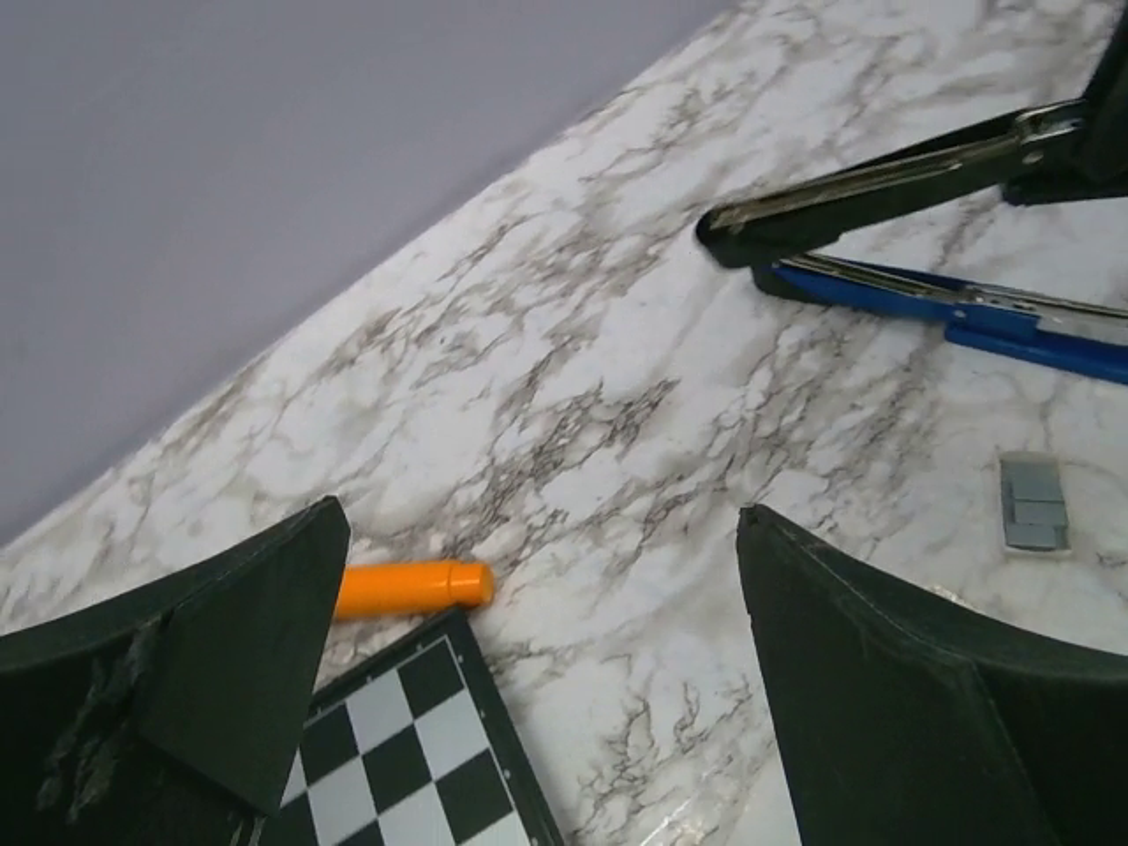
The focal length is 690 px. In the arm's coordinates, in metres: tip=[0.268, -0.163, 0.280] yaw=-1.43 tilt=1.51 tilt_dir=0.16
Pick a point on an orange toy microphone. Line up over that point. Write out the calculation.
Orange toy microphone: pixel (416, 586)
Where the gripper would land: (711, 756)
Gap right in the picture: about -0.165 m
Gap up in the picture: about 0.102 m
Picture right, in the arm's axes = (cos(yaw), sin(yaw)) = (cos(-1.43), sin(-1.43)) = (0.140, -0.990)
Picture up, in the arm's axes = (-sin(yaw), cos(yaw)) = (0.990, 0.140)
Move = gap right * picture right + gap up * picture up = -0.165 * (0.140, -0.990) + 0.102 * (0.990, 0.140) = (0.078, 0.178) m
New position = tip + move = (0.268, -0.163) + (0.078, 0.178) = (0.346, 0.015) m
Distance to move = sqrt(0.078^2 + 0.178^2) = 0.194 m
Lined up already (within 0.02 m)? 0.194 >= 0.02, so no
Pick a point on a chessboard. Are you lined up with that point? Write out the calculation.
Chessboard: pixel (409, 758)
Where the gripper would land: (711, 756)
Gap right in the picture: about -0.163 m
Gap up in the picture: about 0.005 m
Picture right, in the arm's axes = (cos(yaw), sin(yaw)) = (cos(-1.43), sin(-1.43)) = (0.140, -0.990)
Picture up, in the arm's axes = (-sin(yaw), cos(yaw)) = (0.990, 0.140)
Move = gap right * picture right + gap up * picture up = -0.163 * (0.140, -0.990) + 0.005 * (0.990, 0.140) = (-0.018, 0.162) m
New position = tip + move = (0.268, -0.163) + (-0.018, 0.162) = (0.250, -0.001) m
Distance to move = sqrt((-0.018)^2 + 0.162^2) = 0.163 m
Lined up (within 0.02 m)? 0.163 >= 0.02, so no
